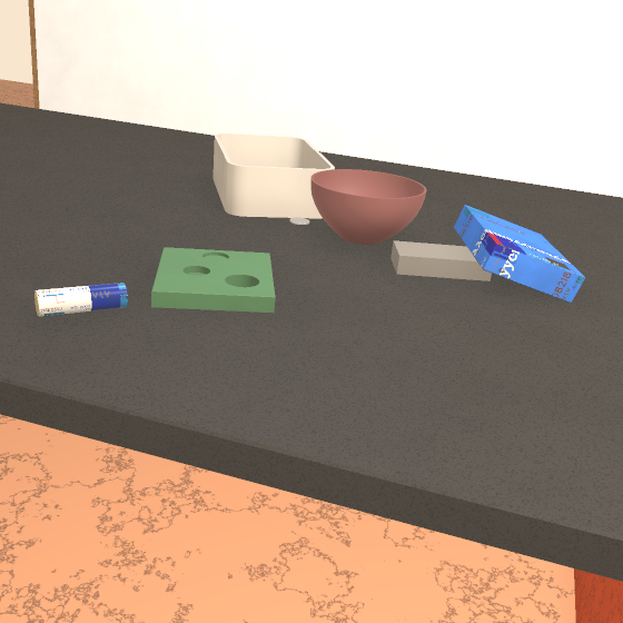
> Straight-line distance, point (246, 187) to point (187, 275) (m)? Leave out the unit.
0.253
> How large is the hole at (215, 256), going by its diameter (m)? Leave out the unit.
0.026
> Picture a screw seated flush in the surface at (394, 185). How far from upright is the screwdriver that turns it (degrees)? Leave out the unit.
80
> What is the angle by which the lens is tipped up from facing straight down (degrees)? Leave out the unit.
67
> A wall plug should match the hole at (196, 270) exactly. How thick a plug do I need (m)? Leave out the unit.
0.025
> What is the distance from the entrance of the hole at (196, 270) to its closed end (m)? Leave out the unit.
0.007
